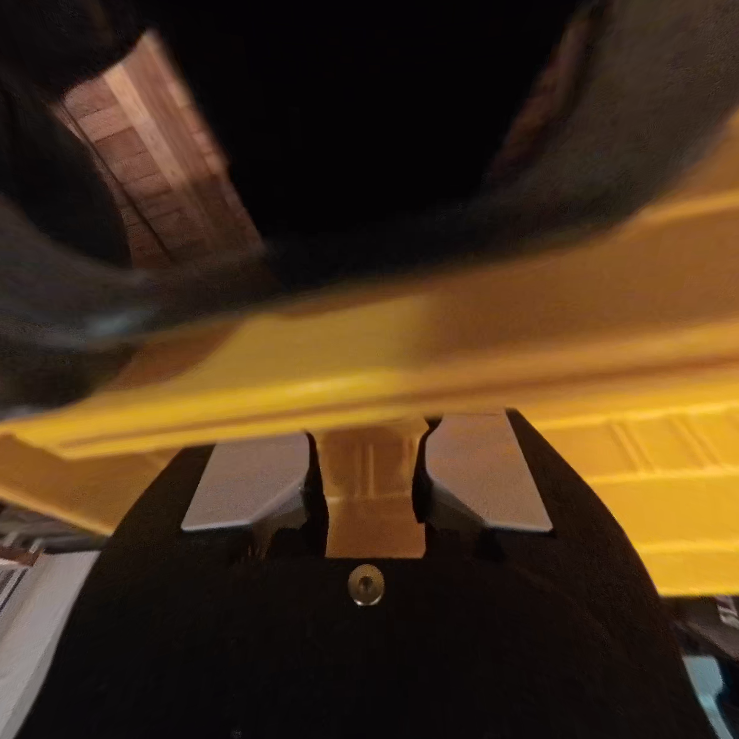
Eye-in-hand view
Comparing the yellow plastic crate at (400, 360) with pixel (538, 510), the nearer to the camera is the yellow plastic crate at (400, 360).
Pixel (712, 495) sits 11 centimetres from the camera.
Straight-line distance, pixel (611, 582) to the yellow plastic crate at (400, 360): 5 centimetres.
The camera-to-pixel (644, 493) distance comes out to 12 centimetres.
